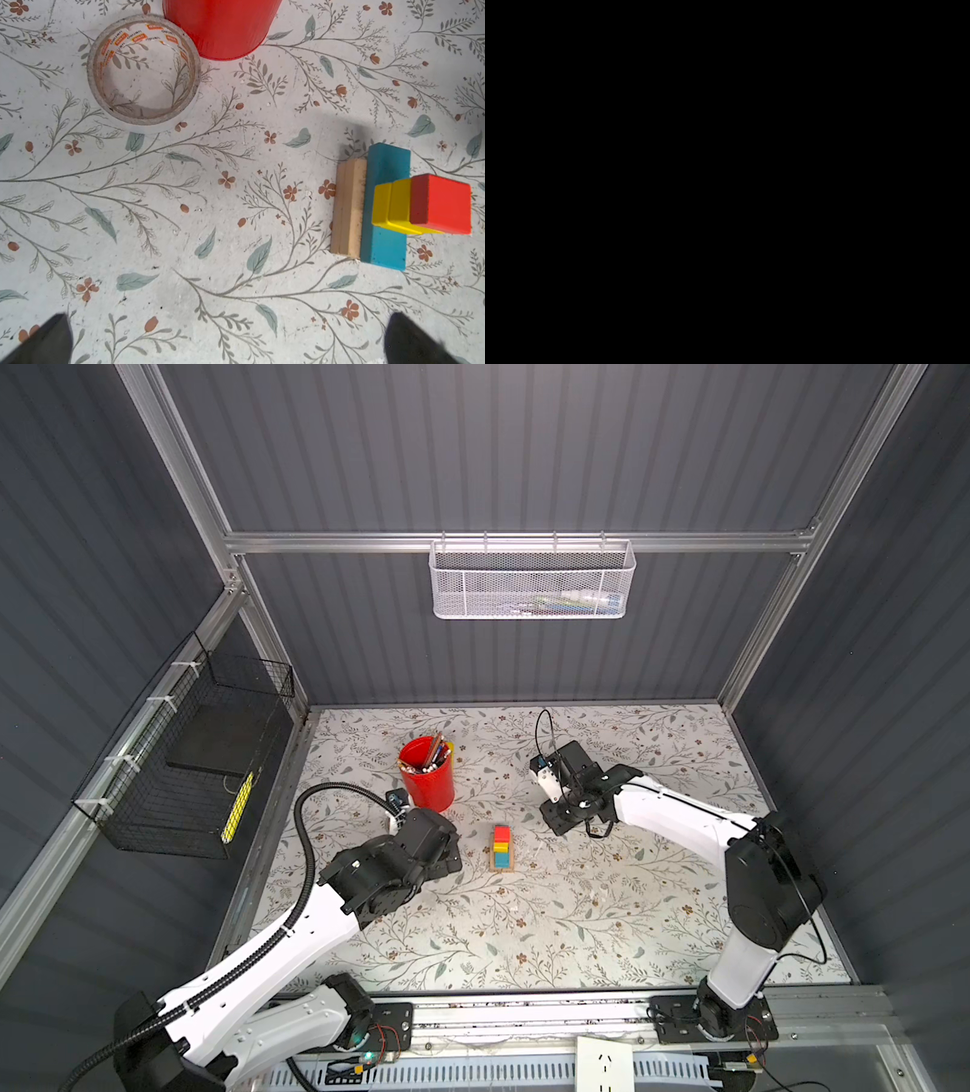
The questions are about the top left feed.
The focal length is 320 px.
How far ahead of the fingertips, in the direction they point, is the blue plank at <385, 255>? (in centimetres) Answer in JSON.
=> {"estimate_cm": 11.8}
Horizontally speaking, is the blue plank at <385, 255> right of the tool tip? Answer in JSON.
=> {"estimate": true}
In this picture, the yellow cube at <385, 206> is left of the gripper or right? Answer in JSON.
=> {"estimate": "right"}
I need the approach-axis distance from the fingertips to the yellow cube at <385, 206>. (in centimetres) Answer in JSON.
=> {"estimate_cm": 12.7}
